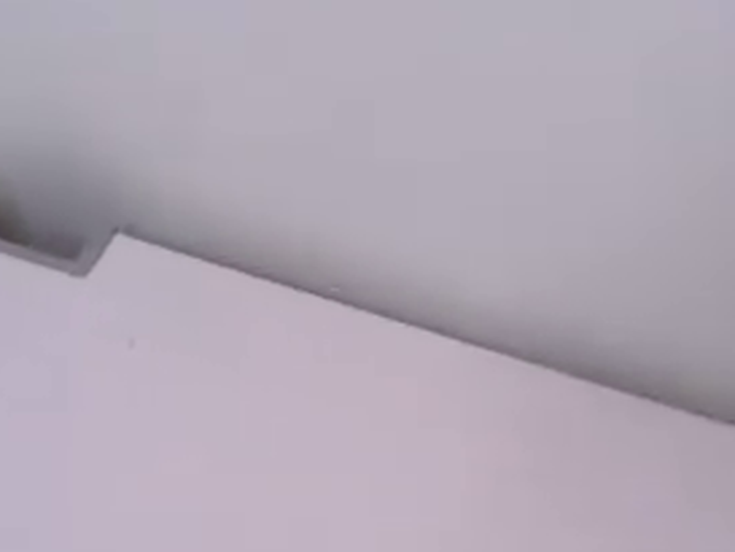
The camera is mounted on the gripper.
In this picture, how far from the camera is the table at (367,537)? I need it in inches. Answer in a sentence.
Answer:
The camera sees the table at (367,537) at a depth of 16.0 inches.
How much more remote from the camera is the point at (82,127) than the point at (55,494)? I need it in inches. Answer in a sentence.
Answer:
Compared with the point at (55,494), the point at (82,127) is farther from the lens by 3.5 inches.
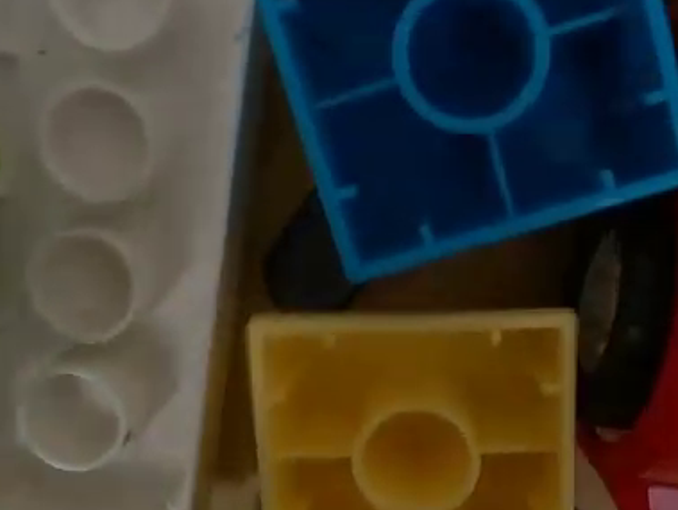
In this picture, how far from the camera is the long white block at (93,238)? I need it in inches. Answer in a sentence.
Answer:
The camera sees the long white block at (93,238) at a depth of 3.2 inches.
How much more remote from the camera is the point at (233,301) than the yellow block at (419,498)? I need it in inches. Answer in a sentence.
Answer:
Compared with the yellow block at (419,498), the point at (233,301) is farther from the lens by 0.9 inches.
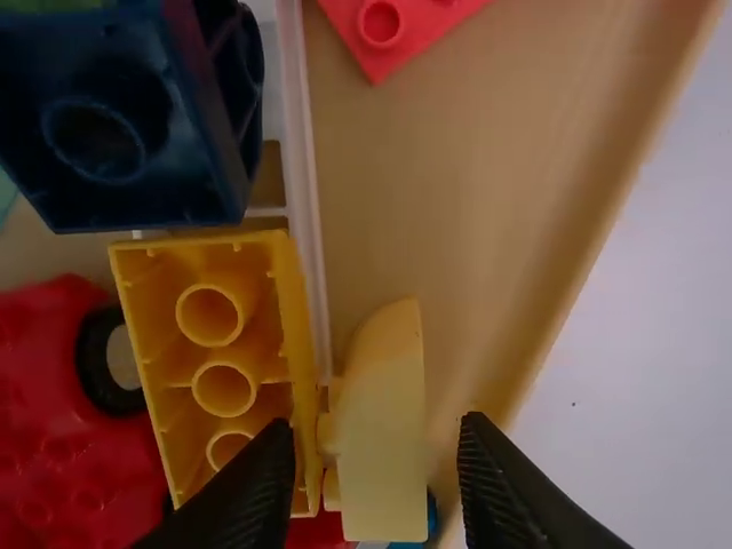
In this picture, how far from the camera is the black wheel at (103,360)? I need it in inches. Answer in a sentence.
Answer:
The camera sees the black wheel at (103,360) at a depth of 4.2 inches.
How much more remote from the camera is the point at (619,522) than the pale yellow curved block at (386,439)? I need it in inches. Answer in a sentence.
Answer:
Compared with the pale yellow curved block at (386,439), the point at (619,522) is farther from the lens by 1.8 inches.
